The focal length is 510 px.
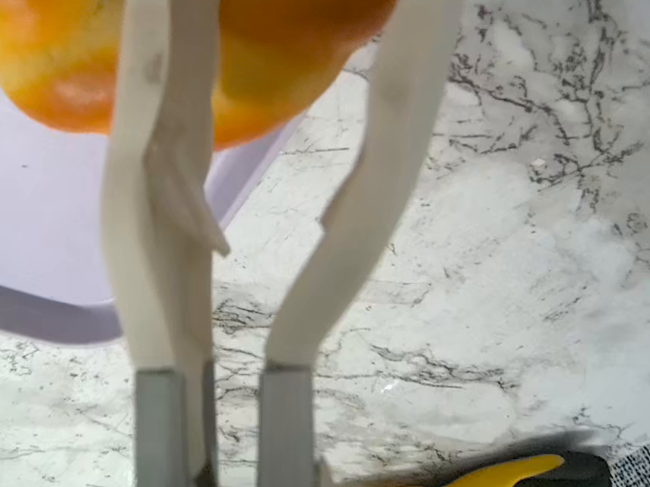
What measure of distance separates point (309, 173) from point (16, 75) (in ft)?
0.319

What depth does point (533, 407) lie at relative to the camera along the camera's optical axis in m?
0.320

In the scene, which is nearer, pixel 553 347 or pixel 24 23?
pixel 24 23

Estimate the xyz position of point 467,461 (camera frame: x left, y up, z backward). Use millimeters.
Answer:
(-87, -130, -353)

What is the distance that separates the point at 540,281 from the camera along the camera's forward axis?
23.9 centimetres

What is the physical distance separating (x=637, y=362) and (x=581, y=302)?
79mm

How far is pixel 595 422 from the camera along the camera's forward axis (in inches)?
13.77

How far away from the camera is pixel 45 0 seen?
8.3 centimetres

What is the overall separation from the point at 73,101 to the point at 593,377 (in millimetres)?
304

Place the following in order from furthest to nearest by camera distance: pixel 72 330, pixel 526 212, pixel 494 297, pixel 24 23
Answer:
pixel 494 297 > pixel 526 212 > pixel 72 330 > pixel 24 23

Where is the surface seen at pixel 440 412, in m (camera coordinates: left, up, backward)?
(-0.060, -0.087, -0.301)

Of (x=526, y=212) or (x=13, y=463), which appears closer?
(x=526, y=212)

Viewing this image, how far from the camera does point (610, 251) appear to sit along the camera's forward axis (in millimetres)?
236

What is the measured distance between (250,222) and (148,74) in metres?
0.111

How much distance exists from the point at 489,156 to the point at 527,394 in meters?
0.171

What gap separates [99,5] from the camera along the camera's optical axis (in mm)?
88

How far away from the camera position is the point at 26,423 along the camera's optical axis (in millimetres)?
226

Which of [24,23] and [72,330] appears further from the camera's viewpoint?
[72,330]

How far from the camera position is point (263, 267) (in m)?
0.193

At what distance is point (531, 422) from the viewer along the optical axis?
0.332m

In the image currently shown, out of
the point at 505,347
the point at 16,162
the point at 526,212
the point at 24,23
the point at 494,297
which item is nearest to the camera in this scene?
the point at 24,23

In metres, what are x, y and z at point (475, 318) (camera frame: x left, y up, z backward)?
(-0.065, -0.031, -0.247)

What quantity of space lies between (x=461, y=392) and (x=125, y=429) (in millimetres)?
176
